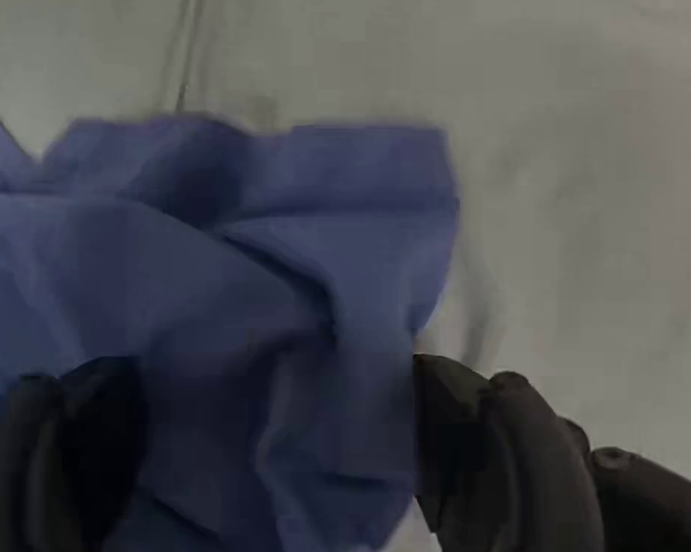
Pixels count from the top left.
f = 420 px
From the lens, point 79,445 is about 7.3 cm away.
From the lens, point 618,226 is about 12.3 cm away.
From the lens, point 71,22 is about 15.5 cm away.
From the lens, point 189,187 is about 13.1 cm away.
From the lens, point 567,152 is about 13.1 cm away.
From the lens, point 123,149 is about 12.8 cm away.
